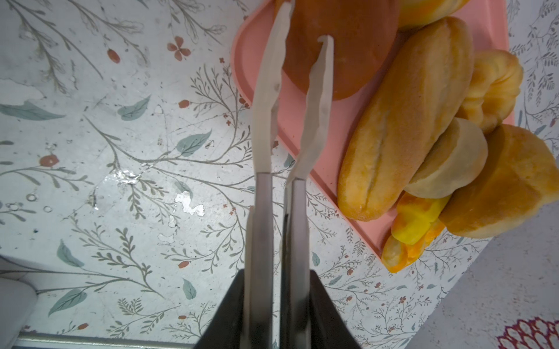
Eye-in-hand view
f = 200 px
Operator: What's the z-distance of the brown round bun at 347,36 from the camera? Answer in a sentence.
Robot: From the viewpoint of this photo, the brown round bun at 347,36 is 12.5cm away.
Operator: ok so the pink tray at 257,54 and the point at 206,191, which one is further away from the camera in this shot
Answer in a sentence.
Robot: Comparing how far the pink tray at 257,54 and the point at 206,191 are from the camera, the farther is the point at 206,191.
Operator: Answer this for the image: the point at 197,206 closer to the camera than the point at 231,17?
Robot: no
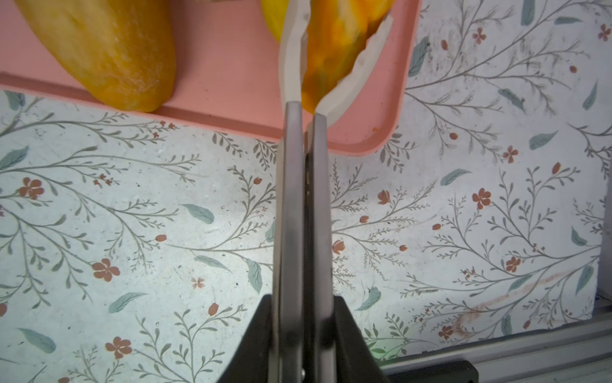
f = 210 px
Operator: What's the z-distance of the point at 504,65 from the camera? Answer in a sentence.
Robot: From the viewpoint of this photo, the point at 504,65 is 18.9cm away.
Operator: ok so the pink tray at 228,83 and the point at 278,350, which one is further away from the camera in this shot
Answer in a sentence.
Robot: Comparing how far the pink tray at 228,83 and the point at 278,350 are from the camera, the farther is the pink tray at 228,83.
